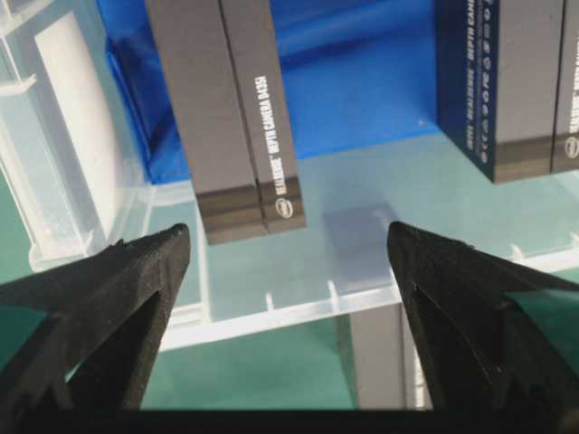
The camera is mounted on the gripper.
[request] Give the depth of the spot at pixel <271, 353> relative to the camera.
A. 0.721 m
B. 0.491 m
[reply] B. 0.491 m
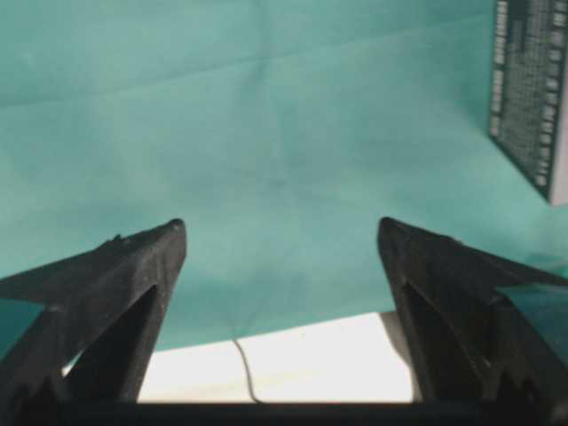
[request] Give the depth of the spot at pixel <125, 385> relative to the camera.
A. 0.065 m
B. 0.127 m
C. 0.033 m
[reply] B. 0.127 m
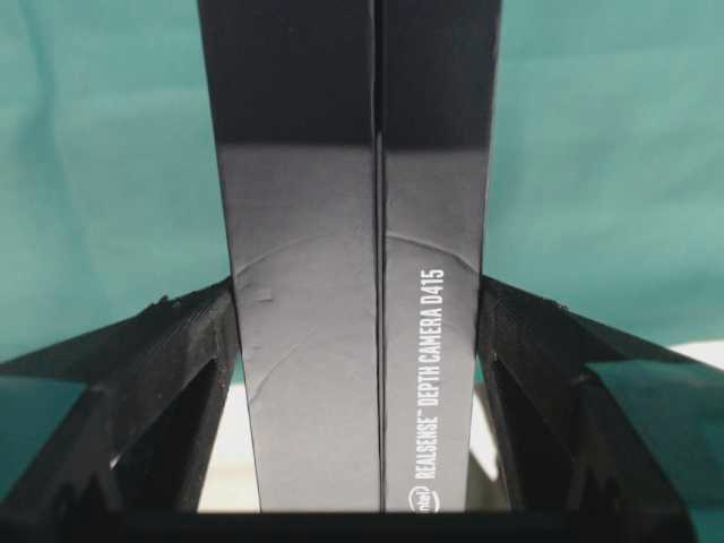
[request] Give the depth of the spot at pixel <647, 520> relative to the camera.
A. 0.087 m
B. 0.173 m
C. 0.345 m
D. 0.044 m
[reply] A. 0.087 m
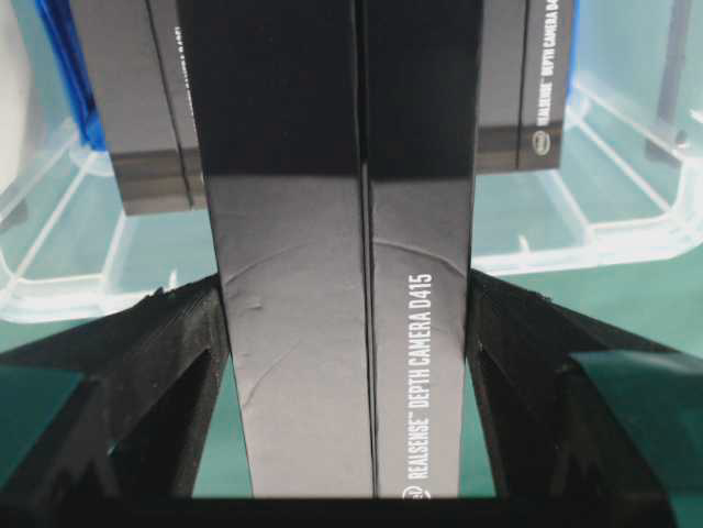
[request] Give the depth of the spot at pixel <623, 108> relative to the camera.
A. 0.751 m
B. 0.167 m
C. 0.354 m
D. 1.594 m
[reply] C. 0.354 m
